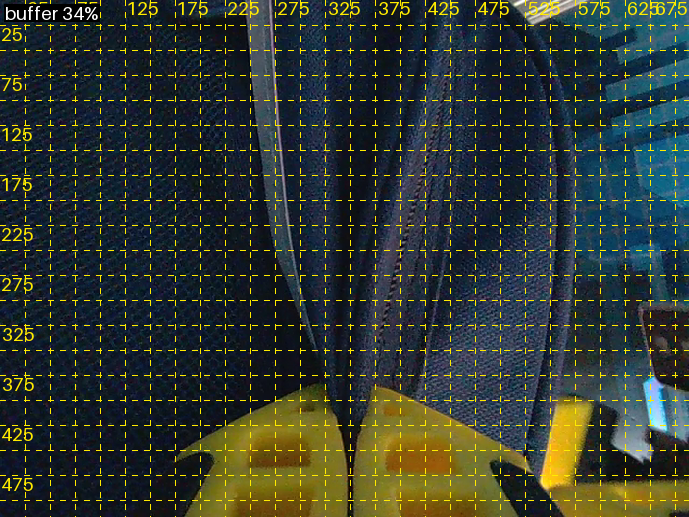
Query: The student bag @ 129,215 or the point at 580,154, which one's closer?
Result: student bag @ 129,215
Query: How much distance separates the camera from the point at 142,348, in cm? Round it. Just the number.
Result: 9
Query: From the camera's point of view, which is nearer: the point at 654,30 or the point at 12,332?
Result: point at 12,332
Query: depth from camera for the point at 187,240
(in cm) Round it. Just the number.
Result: 10
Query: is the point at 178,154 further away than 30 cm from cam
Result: No.
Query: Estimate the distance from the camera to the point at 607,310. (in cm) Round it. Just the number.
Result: 59
